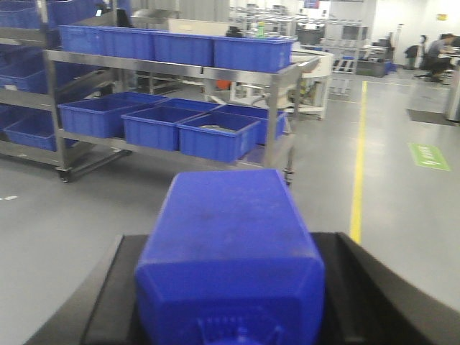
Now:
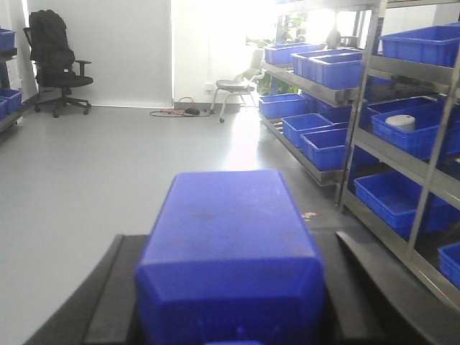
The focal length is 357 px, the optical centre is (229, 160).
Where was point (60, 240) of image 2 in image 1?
[64, 243]
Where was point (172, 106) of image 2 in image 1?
hidden
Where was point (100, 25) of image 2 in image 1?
hidden
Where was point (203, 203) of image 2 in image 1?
moved
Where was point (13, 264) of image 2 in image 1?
[18, 267]
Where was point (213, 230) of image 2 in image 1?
moved
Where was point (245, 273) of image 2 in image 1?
moved
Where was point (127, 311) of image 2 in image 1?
on the gripper
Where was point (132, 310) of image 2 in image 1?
on the gripper
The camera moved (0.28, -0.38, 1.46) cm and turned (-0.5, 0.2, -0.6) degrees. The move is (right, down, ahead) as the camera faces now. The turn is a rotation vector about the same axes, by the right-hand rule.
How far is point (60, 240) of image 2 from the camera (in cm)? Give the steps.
In image 1: (64, 243)
Lens distortion: small
Corrected for the turn = (64, 243) rotated by (0.5, -0.2, 0.6) degrees = (62, 238)
Parallax in x = 62 − 60 = 2 px, too small to triangulate
Depth by eye ≈ 174.7 cm
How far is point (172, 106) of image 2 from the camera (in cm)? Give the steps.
In image 1: hidden, so can't triangulate
Depth by eye ≈ 442.8 cm
